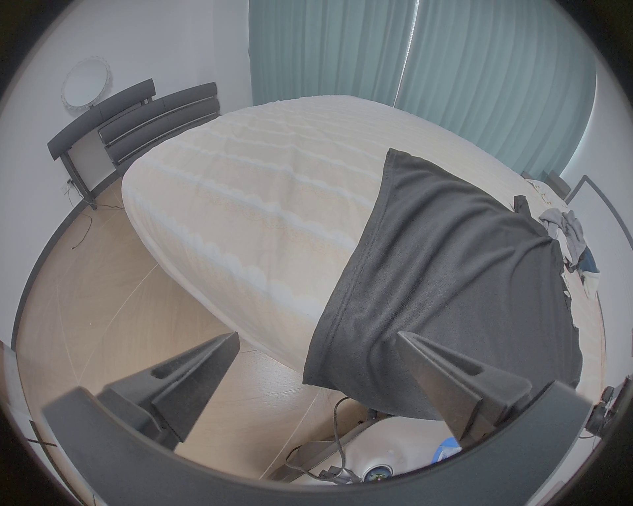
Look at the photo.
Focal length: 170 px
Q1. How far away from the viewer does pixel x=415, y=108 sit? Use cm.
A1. roughly 102.7 centimeters

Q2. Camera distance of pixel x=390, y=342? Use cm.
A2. roughly 11.7 centimeters

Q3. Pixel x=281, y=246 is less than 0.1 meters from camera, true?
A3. no

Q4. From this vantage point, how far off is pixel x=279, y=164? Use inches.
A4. roughly 9.5 inches

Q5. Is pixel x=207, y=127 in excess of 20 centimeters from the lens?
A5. yes

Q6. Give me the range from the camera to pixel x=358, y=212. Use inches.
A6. roughly 7.7 inches

